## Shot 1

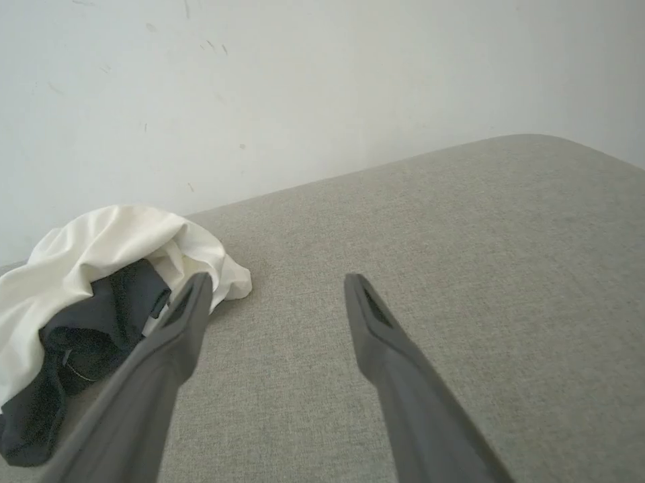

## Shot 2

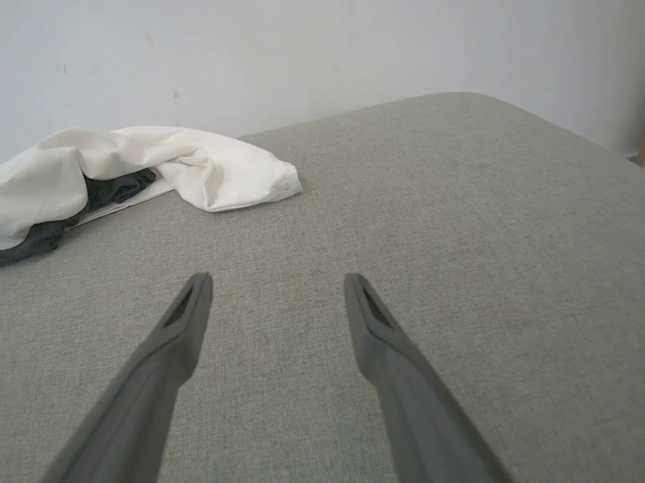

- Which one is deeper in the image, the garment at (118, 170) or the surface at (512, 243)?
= garment at (118, 170)
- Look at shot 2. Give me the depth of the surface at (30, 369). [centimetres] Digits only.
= 17.9
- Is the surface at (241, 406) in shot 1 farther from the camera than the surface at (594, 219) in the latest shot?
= No
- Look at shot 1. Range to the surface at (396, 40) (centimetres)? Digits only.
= 50.8
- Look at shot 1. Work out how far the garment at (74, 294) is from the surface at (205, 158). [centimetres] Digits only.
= 41.7
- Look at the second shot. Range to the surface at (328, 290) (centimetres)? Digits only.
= 20.6
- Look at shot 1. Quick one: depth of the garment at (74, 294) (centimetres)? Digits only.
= 21.2
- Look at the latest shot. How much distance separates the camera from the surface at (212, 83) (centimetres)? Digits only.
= 51.8
